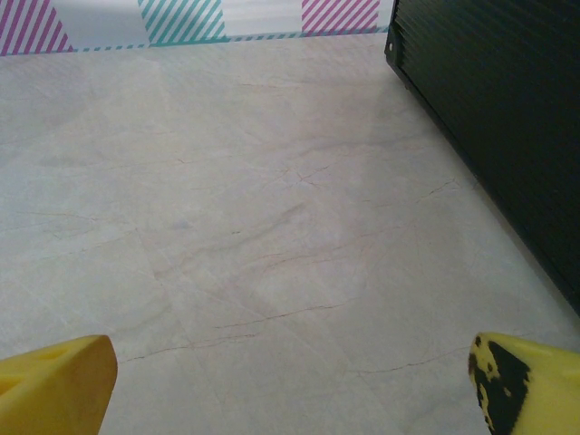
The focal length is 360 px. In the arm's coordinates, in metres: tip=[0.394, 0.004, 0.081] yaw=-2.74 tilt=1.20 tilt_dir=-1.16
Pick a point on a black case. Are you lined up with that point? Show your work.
Black case: at (490, 67)
Spot straight below the gripper: (294, 420)
Error right in the picture: about 0.108 m
Error up in the picture: about 0.149 m
Picture right, in the arm's axes = (cos(yaw), sin(yaw)) = (cos(-2.74), sin(-2.74)) = (-0.920, -0.391)
Picture up, in the arm's axes = (-sin(yaw), cos(yaw)) = (0.391, -0.920)
Move = error right * picture right + error up * picture up = 0.108 * (-0.920, -0.391) + 0.149 * (0.391, -0.920) = (-0.041, -0.179) m
Target = tip + move = (0.394, 0.004) + (-0.041, -0.179) = (0.353, -0.175) m
Length of the move = sqrt((-0.041)^2 + (-0.179)^2) = 0.184 m
Lined up (within 0.02 m)? 0.184 >= 0.02, so no
